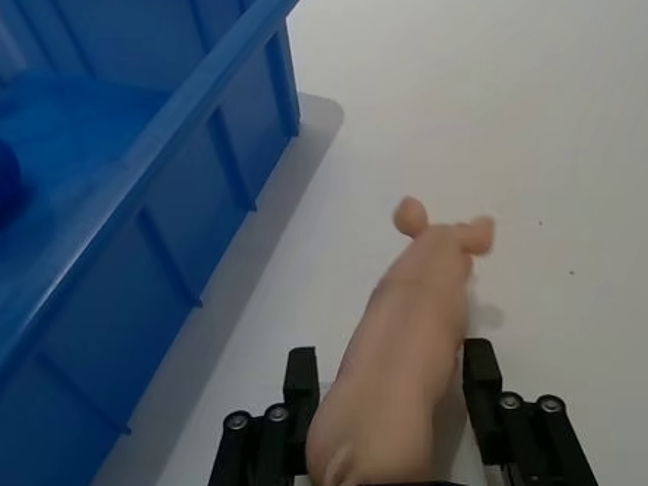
Comparing how far the point at x=171, y=107 and the pink doll at pixel x=400, y=348 are from the camera, the nearer is the pink doll at pixel x=400, y=348.
Comparing how far the point at x=514, y=27 and the point at x=0, y=321 are from the camera, the nearer is the point at x=0, y=321.
Comparing how far the point at x=260, y=470 and the point at x=444, y=44 are from the camera, the nearer is the point at x=260, y=470.
The distance of the point at x=444, y=44 from the pink doll at pixel x=400, y=348 is about 214 mm.
